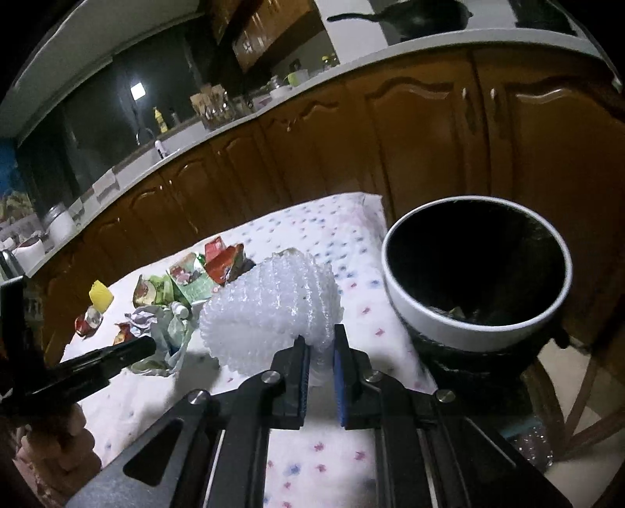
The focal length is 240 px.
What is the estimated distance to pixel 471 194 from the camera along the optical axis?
522mm

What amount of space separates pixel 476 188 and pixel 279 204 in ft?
4.384

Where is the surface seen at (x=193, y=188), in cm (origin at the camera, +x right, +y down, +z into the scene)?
(-76.6, -49.7, 129.3)

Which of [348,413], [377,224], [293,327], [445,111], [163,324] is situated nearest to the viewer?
[348,413]

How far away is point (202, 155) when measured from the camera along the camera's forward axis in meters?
1.239

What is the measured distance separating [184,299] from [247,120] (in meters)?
1.422

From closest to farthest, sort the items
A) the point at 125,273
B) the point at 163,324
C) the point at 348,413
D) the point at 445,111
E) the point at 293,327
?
the point at 348,413 < the point at 293,327 < the point at 163,324 < the point at 445,111 < the point at 125,273

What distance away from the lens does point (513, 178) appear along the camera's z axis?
38.6cm

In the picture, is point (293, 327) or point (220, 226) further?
point (220, 226)

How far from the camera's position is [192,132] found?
1492mm

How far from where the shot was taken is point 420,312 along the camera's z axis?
0.539 ft

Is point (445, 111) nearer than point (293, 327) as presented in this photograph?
No

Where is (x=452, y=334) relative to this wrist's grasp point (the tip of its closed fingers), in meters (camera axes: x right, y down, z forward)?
(0.095, 0.010, 0.018)

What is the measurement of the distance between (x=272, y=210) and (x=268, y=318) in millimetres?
1596

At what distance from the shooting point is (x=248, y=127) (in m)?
1.307

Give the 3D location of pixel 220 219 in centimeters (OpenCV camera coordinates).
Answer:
(-63.3, -31.9, 146.0)

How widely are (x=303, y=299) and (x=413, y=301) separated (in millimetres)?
104

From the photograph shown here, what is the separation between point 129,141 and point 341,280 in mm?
2215

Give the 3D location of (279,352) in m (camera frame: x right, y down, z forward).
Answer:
(-0.016, 0.035, 0.094)

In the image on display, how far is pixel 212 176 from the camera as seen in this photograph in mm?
1327

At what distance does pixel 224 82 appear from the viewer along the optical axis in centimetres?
154.1

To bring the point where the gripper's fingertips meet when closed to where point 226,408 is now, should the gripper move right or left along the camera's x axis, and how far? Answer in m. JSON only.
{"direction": "left", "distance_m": 0.031}

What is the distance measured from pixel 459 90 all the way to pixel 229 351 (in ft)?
2.059

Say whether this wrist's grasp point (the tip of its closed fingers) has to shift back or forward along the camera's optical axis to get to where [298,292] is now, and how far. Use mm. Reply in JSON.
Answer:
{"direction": "back", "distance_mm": 22}

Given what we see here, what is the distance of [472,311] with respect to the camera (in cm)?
31.2

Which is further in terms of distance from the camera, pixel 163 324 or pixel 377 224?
pixel 377 224

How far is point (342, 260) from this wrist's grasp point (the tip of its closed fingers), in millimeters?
157
